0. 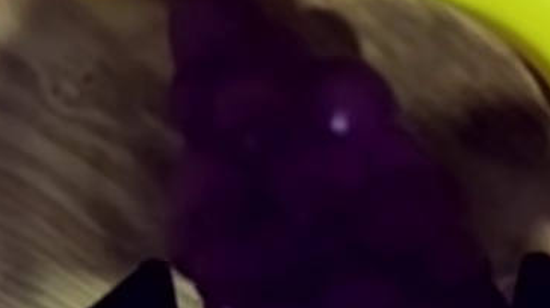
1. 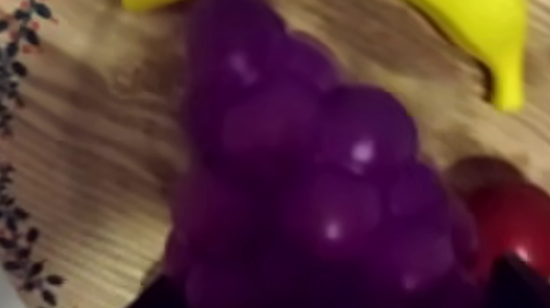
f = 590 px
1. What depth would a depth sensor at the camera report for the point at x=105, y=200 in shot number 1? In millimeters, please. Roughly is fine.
Looks like 247 mm.
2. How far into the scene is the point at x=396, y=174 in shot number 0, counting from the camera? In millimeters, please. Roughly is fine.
I'd estimate 105 mm.
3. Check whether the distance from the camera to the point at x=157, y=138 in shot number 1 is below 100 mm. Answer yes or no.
no
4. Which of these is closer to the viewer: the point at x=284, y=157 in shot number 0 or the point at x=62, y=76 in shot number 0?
The point at x=284, y=157 in shot number 0 is nearer.
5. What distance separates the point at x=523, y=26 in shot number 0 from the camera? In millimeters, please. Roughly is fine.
Somewhere near 98 mm.
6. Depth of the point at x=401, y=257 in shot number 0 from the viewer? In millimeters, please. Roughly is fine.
Roughly 104 mm from the viewpoint.
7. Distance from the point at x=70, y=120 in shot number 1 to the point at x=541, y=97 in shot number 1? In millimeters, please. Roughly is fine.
Roughly 197 mm.
